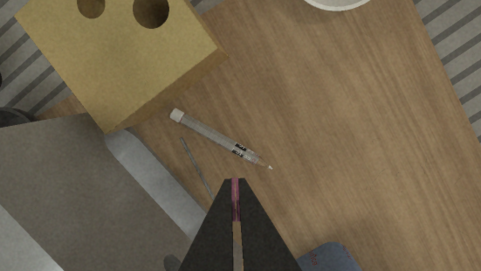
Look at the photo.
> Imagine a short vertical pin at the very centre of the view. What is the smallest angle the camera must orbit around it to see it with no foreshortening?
78 degrees.
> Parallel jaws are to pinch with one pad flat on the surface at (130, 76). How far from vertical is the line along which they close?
0 degrees.
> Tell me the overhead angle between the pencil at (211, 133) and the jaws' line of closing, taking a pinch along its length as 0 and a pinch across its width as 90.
31 degrees.
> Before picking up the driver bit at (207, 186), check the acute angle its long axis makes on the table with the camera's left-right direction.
63 degrees.
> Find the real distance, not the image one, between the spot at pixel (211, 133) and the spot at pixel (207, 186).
5.3 centimetres.
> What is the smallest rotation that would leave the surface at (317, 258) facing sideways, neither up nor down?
0 degrees.
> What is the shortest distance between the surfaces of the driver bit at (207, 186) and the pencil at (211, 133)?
1.2 centimetres.
